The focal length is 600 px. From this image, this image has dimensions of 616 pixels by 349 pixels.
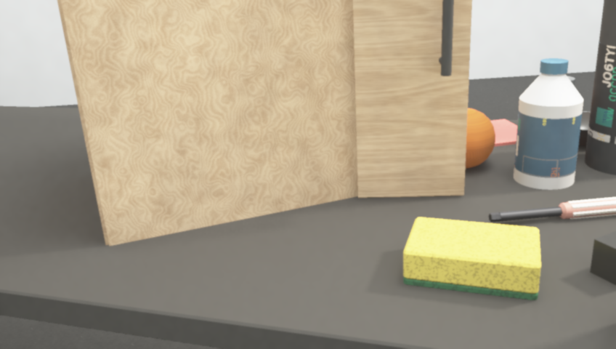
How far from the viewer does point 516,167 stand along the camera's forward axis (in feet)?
2.392

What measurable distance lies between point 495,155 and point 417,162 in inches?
7.42

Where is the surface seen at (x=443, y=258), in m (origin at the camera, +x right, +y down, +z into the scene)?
(0.115, 0.071, 0.509)

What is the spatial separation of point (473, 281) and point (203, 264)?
0.838 ft

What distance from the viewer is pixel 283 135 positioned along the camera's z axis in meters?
0.660

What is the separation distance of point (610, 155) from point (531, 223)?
18.7 centimetres

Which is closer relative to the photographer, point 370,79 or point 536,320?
point 536,320

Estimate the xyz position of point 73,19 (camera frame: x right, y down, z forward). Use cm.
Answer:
(-21.7, -14.3, 55.1)

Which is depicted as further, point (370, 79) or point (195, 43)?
point (370, 79)

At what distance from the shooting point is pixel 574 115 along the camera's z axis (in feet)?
2.223

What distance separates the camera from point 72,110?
1192 millimetres

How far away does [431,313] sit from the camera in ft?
1.605

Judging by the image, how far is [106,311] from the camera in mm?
530

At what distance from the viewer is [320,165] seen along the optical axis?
68.8 cm

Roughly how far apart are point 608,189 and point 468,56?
0.236 metres

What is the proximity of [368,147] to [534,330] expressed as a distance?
29.0 centimetres

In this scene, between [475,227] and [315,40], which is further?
[315,40]

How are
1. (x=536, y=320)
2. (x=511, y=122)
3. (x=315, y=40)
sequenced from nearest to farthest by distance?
1. (x=536, y=320)
2. (x=315, y=40)
3. (x=511, y=122)

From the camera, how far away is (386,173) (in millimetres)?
695

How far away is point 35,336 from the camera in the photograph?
164.0 centimetres

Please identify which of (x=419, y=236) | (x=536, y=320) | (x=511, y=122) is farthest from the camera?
(x=511, y=122)

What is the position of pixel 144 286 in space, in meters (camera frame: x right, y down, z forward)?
(-0.151, 0.104, 0.552)

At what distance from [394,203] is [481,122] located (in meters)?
0.162
